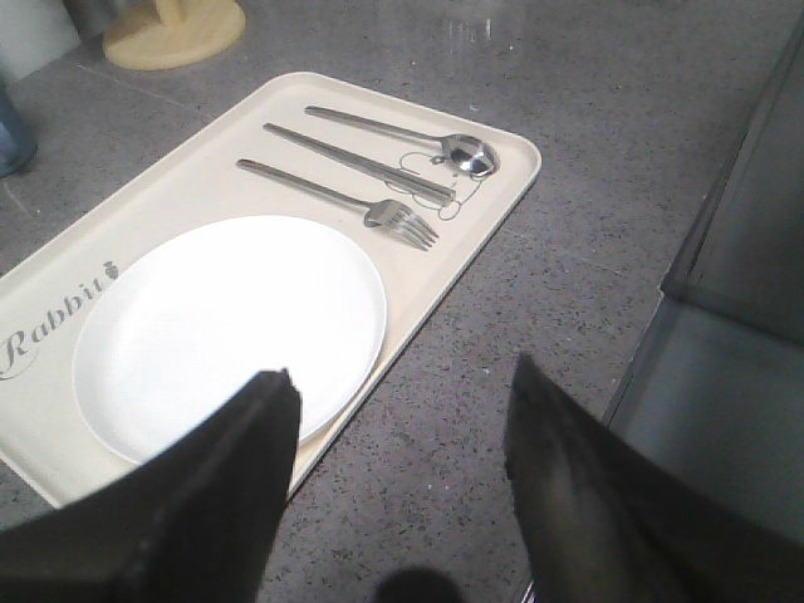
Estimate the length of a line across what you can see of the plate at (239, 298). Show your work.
True size ≈ 18.1 cm
Edge pixels: (74, 355), (385, 313)
Size in pixels = sqrt((385 - 74)^2 + (355 - 313)^2) = 314 px
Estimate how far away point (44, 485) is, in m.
0.319
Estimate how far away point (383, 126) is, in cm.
50.5
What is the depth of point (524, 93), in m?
0.532
